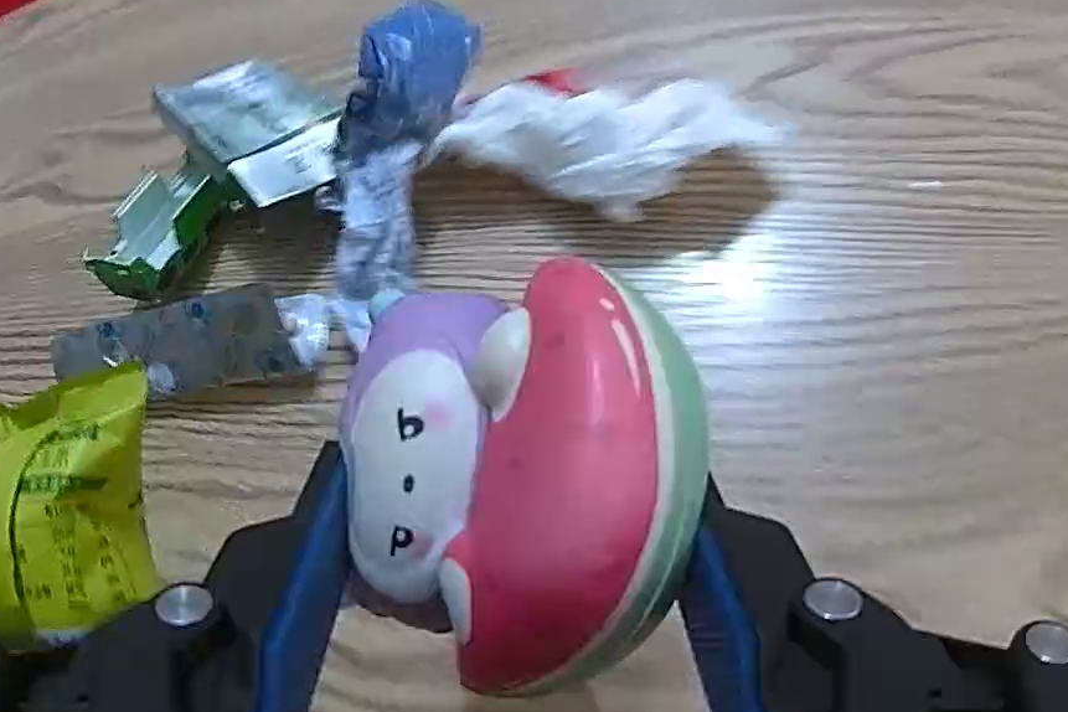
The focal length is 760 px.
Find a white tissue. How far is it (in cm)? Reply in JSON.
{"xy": [612, 150], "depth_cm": 22.8}
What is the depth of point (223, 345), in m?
0.233
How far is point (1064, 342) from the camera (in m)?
0.181
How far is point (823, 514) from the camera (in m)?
0.181
